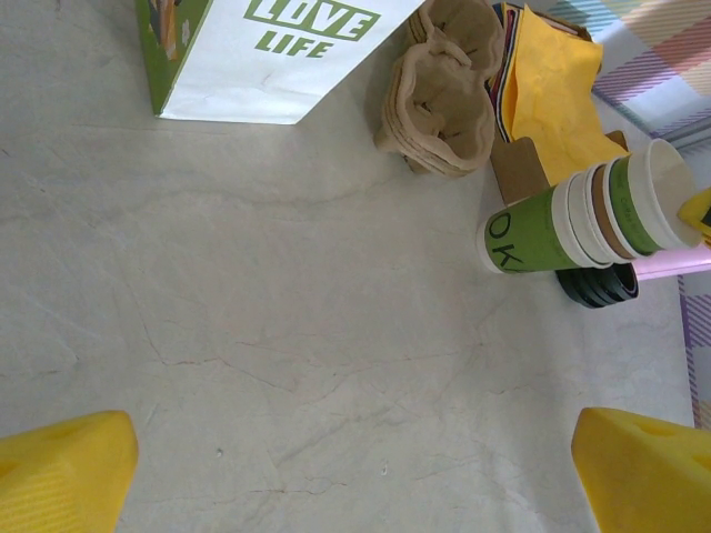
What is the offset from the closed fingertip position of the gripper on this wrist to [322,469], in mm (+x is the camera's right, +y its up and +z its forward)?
(-20, -113, 228)

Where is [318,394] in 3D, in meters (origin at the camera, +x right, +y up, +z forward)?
(-0.023, -0.096, 0.330)

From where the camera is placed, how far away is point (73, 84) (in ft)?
0.903

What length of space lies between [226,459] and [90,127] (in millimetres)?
232

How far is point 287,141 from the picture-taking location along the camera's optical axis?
1.164 feet

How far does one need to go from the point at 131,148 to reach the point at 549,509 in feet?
1.668

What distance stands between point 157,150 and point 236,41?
10.3 cm

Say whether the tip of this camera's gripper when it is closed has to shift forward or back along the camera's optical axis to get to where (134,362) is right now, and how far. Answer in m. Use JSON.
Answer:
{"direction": "forward", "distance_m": 0.174}

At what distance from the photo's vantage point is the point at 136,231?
280 millimetres

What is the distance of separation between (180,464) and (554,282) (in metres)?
0.448

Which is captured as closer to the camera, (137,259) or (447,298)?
(137,259)

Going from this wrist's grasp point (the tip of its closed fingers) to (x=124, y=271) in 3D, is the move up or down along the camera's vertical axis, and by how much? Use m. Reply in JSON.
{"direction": "up", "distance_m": 0.033}

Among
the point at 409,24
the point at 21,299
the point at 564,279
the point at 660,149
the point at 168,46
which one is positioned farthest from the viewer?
the point at 564,279

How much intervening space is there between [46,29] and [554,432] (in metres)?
0.568

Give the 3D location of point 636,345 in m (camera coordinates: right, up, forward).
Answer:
(0.402, -0.109, 0.605)

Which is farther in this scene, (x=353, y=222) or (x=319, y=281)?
(x=353, y=222)

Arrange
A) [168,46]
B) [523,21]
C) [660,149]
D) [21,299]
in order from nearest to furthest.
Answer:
[21,299] → [168,46] → [660,149] → [523,21]

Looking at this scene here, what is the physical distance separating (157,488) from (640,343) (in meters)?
0.637

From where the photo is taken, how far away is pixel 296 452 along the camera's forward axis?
312mm

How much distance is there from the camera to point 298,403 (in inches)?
12.57

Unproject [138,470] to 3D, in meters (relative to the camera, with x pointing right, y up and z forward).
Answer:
(-0.125, -0.120, 0.257)

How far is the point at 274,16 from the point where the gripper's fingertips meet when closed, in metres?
0.213

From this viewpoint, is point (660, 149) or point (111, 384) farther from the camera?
point (660, 149)

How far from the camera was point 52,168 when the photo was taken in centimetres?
26.1

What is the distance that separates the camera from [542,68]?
512 mm

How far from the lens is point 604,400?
53.8 centimetres

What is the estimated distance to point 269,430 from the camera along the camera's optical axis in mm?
304
